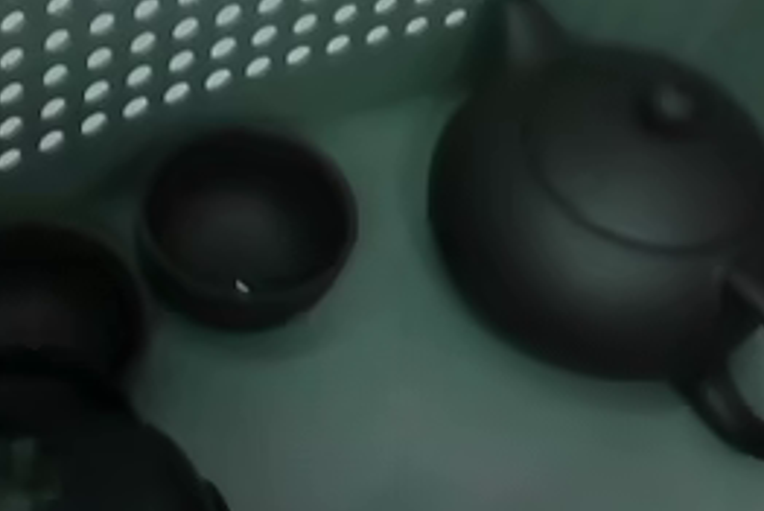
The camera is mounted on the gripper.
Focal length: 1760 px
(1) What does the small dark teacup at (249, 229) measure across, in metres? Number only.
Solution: 0.046
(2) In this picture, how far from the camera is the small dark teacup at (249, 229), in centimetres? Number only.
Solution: 39.4
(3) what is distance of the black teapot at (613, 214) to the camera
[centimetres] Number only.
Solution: 36.8
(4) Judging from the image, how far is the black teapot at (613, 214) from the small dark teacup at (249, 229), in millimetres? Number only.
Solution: 81
